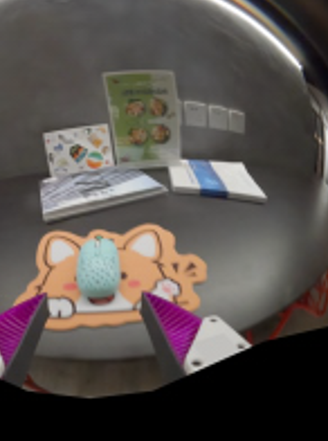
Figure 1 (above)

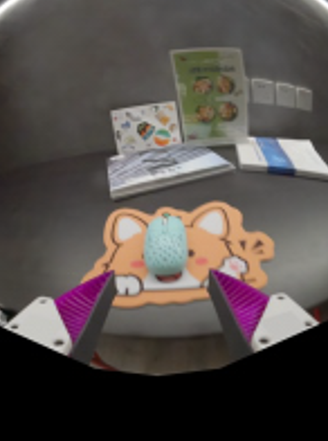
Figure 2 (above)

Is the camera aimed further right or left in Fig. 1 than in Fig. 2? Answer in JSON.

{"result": "right"}

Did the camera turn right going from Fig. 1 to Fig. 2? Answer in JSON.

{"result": "no"}

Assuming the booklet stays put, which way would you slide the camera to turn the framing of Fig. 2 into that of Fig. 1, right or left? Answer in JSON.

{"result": "right"}

